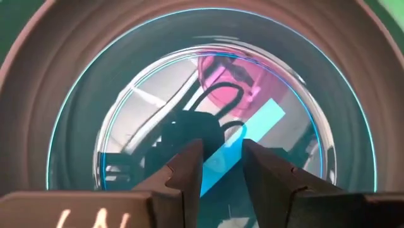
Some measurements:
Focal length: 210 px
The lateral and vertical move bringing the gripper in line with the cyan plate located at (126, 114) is 55 mm to the left and 16 mm up.
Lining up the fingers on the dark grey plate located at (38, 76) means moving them 98 mm to the left and 39 mm up.
